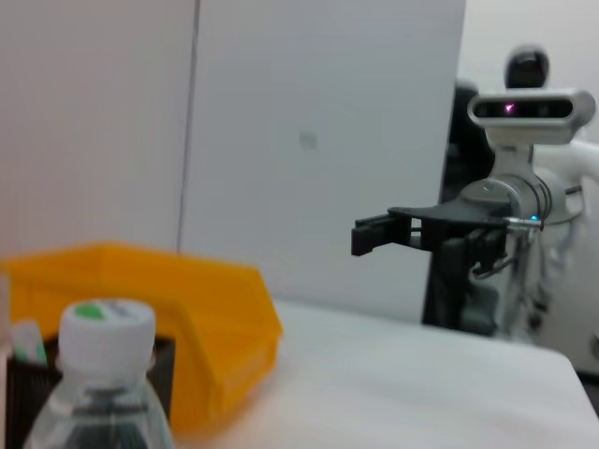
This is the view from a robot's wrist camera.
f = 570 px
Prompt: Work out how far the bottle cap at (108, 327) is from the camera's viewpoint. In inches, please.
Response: Roughly 7.5 in from the viewpoint.

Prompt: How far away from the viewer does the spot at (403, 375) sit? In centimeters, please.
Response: I'd say 62.8 cm.

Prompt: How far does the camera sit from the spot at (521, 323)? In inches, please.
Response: The camera is 91.4 in from the spot at (521, 323).

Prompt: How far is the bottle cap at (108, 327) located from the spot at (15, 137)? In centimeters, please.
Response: ~46.3 cm

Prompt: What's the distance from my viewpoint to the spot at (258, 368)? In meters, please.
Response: That's 0.510 m.

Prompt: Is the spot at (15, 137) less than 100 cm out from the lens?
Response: Yes.

